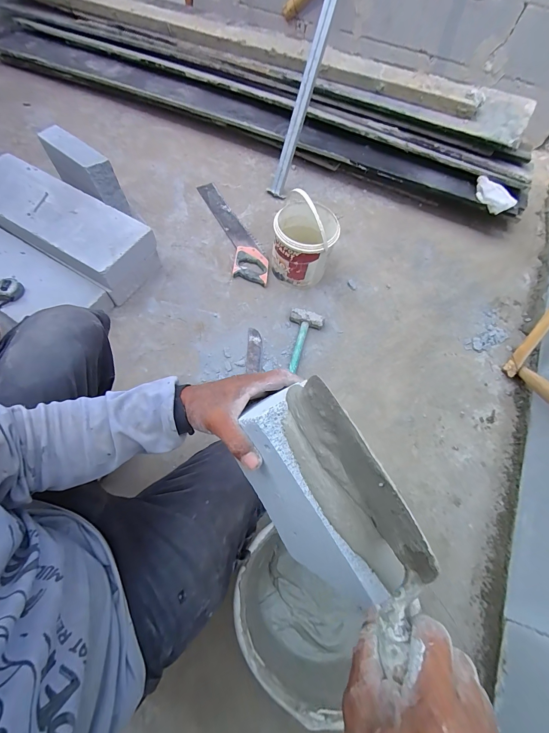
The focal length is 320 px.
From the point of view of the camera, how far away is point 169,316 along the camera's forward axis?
0.931 m

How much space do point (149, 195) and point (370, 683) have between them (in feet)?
4.582

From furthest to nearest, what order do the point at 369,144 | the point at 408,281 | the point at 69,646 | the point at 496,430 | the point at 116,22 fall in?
the point at 116,22
the point at 369,144
the point at 408,281
the point at 496,430
the point at 69,646

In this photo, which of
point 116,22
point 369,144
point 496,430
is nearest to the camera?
point 496,430

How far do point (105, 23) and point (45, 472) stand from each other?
211.0 centimetres

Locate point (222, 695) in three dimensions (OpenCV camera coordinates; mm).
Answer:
(-99, 609, 624)

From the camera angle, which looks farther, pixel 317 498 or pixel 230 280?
pixel 230 280

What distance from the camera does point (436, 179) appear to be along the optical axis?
1136 mm

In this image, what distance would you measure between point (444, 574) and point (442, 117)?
1389 millimetres

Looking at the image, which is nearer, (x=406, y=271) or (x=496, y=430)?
(x=496, y=430)

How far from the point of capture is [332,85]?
112.3 centimetres

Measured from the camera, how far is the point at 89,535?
0.406 metres

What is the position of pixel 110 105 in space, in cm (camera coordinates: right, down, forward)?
(-79.5, -126.5, 142.5)

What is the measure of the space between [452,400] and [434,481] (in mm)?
236

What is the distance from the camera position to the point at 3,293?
0.818 m

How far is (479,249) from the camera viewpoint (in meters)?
1.155

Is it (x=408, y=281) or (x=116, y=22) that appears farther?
(x=116, y=22)

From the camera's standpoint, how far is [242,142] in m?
1.256

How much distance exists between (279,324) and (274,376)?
0.618m

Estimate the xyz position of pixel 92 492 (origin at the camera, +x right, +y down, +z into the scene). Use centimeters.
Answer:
(-24.1, 16.4, 41.7)

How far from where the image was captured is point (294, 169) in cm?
125.4

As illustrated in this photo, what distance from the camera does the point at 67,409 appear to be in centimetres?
33.6

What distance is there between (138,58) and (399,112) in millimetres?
1253
